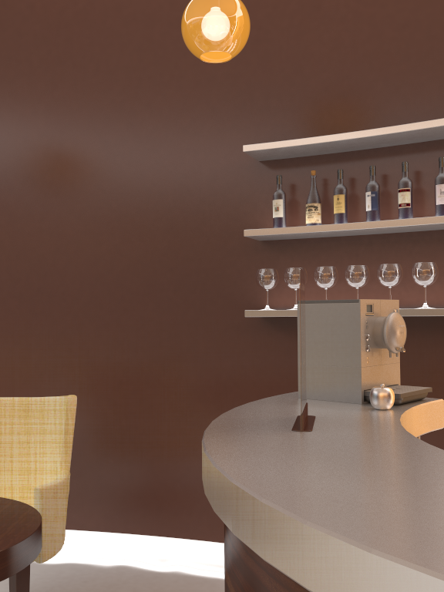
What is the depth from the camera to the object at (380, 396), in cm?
209.6
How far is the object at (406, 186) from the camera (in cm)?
333.1
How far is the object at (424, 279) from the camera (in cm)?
327.4
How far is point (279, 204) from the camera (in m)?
3.596
